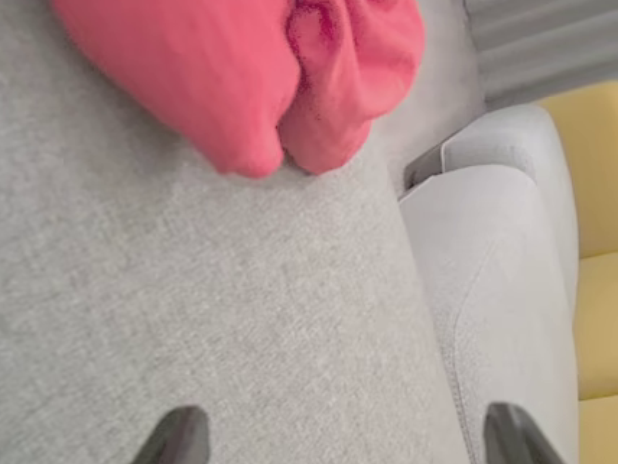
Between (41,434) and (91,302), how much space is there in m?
0.031

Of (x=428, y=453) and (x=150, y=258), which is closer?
(x=150, y=258)

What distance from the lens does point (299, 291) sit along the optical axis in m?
0.235

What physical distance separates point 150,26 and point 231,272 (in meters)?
0.070

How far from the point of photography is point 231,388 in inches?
7.25

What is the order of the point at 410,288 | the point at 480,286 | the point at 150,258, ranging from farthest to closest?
the point at 480,286 > the point at 410,288 > the point at 150,258

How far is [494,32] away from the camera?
3.529 meters

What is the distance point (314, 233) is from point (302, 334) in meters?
0.043

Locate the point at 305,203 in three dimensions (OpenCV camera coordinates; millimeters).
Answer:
(-1, -9, 259)

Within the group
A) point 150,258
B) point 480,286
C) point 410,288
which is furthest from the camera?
point 480,286

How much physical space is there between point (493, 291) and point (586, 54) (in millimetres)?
2971

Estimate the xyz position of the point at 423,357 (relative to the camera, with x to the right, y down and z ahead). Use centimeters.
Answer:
(6.0, 6.5, 35.9)

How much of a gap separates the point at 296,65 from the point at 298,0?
0.069 feet

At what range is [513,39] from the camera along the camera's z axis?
3.516 metres

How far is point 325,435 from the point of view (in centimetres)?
22.4

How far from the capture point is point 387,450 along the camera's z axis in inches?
10.63

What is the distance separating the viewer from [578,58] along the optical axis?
3446 millimetres

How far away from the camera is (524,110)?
8.511 ft

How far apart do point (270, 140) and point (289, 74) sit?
1.7cm

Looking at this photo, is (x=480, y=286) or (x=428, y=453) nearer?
(x=428, y=453)

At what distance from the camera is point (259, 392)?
0.195m

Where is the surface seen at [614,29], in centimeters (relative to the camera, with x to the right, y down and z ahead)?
(139.7, -91.1, 337.5)
